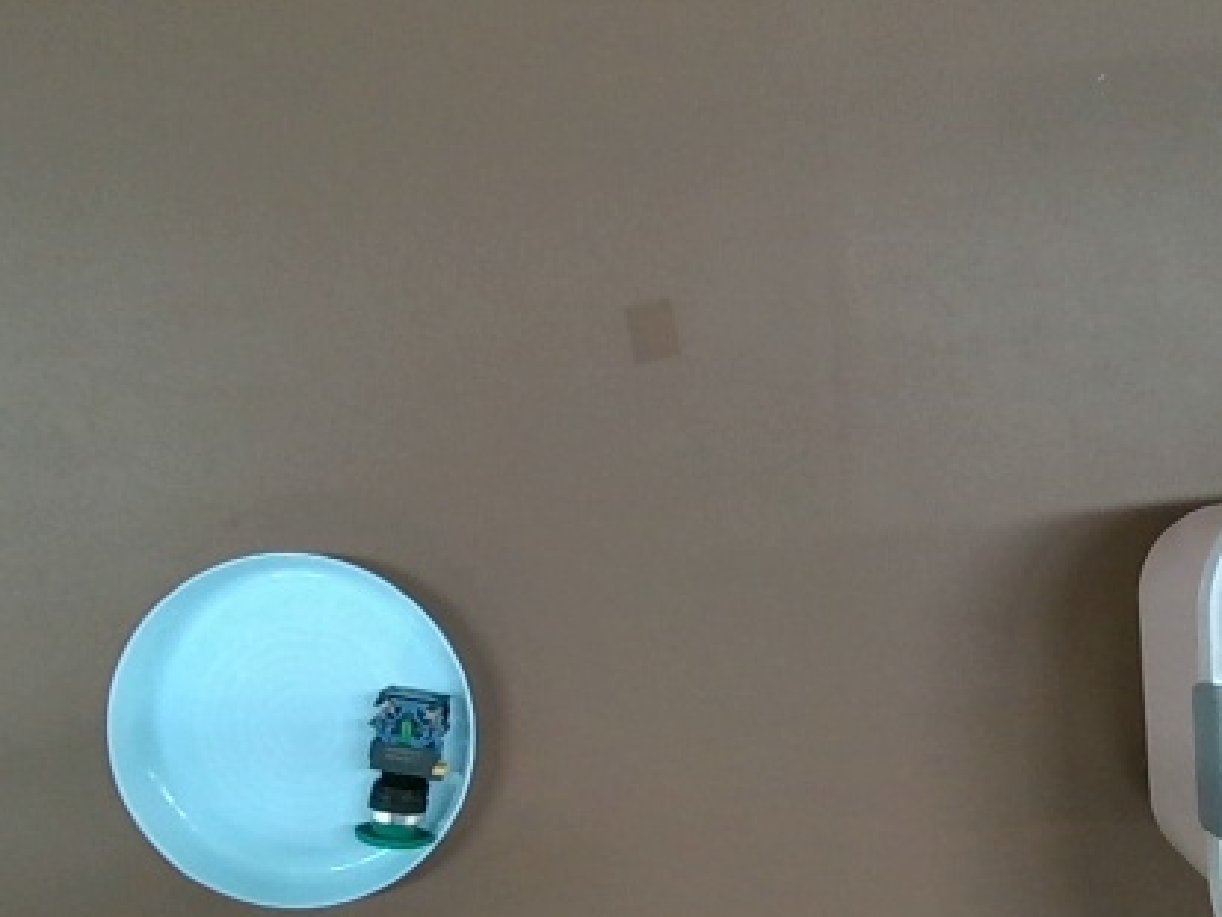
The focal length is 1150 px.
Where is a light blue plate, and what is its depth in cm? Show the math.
Position in the image: (247, 681)
Opposite edges: (107, 730), (474, 730)
Size in pixels = 474 − 107 = 367 px
Real size ≈ 18.5 cm
Depth = focal length × real size / size in pixels = 1150 × 18.5 / 367 = 58.0 cm
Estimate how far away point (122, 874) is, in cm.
60.3
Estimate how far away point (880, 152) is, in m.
0.585
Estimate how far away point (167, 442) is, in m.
0.582
